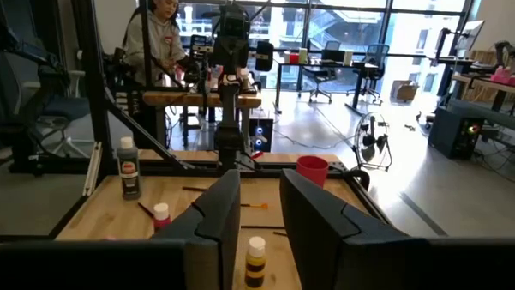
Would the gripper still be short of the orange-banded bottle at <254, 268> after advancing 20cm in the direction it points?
yes

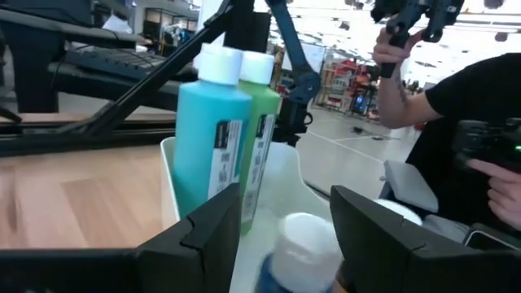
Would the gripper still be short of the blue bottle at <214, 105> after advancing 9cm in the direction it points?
no

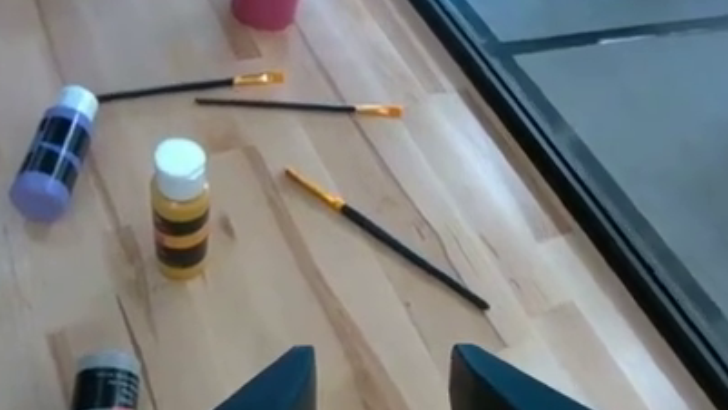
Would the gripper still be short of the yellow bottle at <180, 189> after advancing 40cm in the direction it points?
no

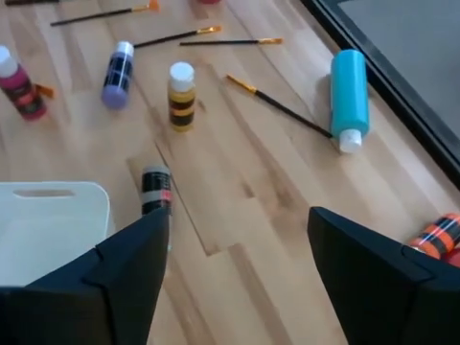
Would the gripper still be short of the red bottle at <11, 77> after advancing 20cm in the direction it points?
yes

